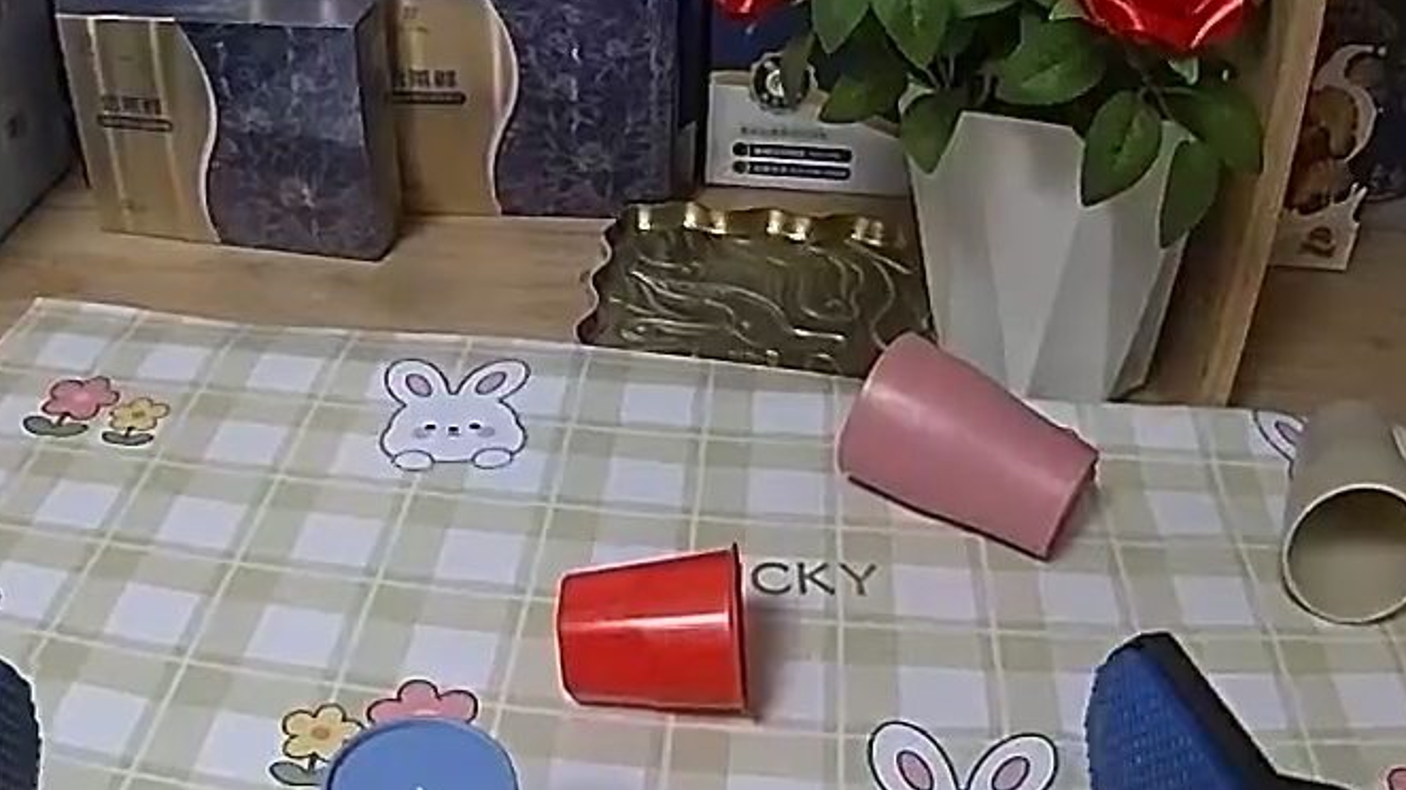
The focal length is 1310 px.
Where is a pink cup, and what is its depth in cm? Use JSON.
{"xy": [946, 440], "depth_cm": 54.6}
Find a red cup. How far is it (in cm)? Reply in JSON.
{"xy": [650, 631], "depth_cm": 45.6}
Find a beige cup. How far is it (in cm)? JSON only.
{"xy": [1360, 536], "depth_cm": 52.6}
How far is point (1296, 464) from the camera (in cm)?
54.5
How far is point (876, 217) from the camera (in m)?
0.870
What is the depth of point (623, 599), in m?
0.467
